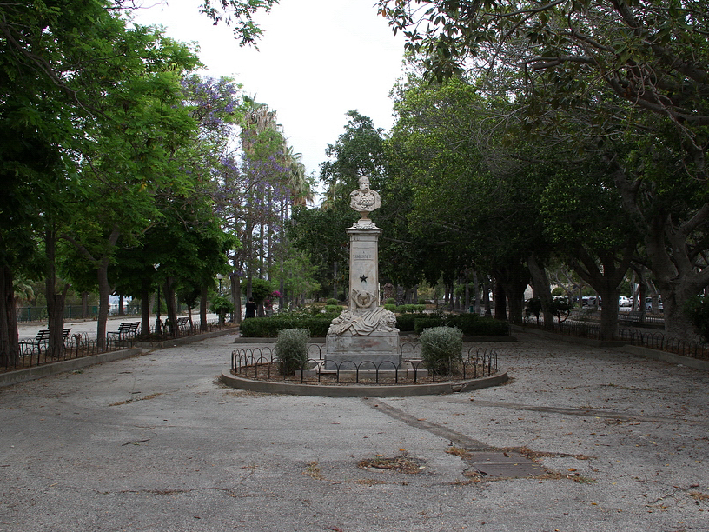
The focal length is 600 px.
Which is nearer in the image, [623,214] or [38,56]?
[38,56]

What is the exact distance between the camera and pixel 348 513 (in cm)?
502

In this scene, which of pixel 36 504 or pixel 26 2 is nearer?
pixel 36 504

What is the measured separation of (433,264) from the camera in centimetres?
2600

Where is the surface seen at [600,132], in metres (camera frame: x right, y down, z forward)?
(4.92, -2.66, 11.79)

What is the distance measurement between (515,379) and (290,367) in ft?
16.1

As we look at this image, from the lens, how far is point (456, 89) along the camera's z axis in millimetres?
16763

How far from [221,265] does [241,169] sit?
546 centimetres

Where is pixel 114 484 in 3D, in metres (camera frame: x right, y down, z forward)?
(-2.30, 2.09, 5.84)

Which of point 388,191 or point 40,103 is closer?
point 40,103

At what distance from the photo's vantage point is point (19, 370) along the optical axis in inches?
522

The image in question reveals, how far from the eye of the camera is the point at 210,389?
11.9 metres

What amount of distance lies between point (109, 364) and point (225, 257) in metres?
7.41

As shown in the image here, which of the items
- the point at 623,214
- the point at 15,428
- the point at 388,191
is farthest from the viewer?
the point at 388,191

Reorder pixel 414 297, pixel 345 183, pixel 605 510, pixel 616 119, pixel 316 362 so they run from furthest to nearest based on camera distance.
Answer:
1. pixel 414 297
2. pixel 345 183
3. pixel 316 362
4. pixel 616 119
5. pixel 605 510

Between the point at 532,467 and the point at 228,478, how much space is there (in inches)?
123

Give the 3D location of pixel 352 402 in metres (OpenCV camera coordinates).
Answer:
(-0.03, 2.33, 10.30)

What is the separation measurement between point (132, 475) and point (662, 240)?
684 inches

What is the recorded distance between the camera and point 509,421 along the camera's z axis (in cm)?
861

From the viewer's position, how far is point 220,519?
494 centimetres

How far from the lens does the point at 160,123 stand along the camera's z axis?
11713 millimetres

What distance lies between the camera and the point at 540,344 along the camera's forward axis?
22.4 meters

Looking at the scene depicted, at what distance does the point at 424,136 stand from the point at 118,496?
17046mm
